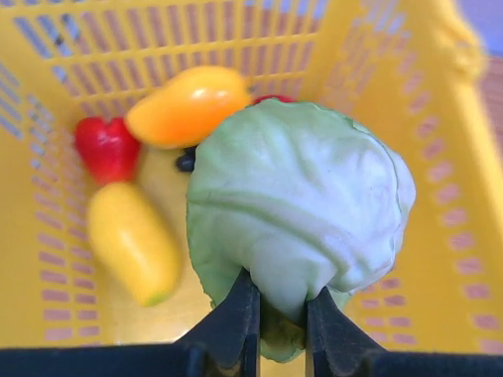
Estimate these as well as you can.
Project the centers of the pale green cabbage at <297, 203> and the orange-yellow mango at <188, 104> onto the image's horizontal axis. Which end of the resulting interval, right or left, comes from the orange-yellow mango at <188, 104>?
A. right
B. left
-> B
After a horizontal mirror of the image, is the orange-yellow mango at <188, 104> found to the left or right of the pale green cabbage at <297, 203>?
A. left
B. right
-> B
If this image loads line by line from the top down, which of the orange-yellow mango at <188, 104> or the pale green cabbage at <297, 203> appears on screen first?
A. the orange-yellow mango
B. the pale green cabbage
-> A
